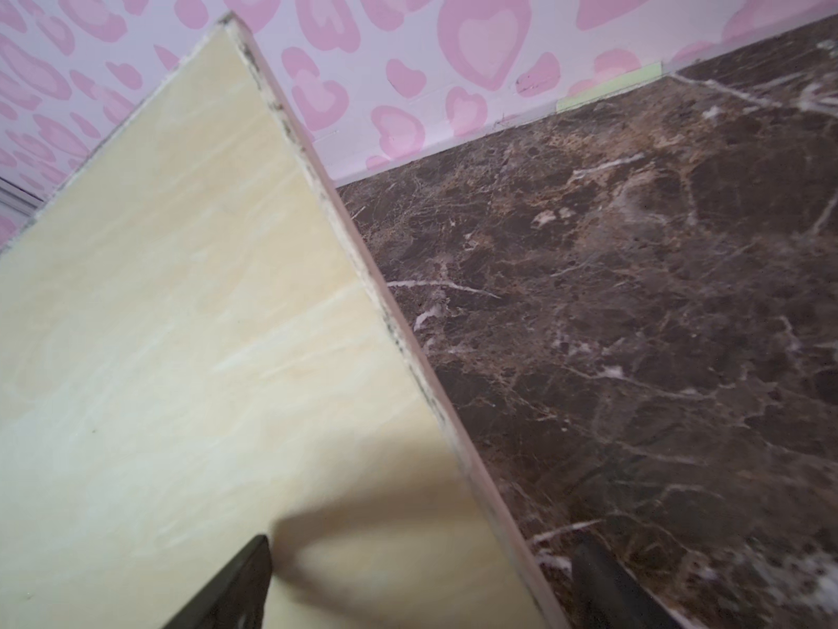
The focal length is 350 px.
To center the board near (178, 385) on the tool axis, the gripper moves 2.7 in to the left and 1.1 in up.
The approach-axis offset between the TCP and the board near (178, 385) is 0.7 in.
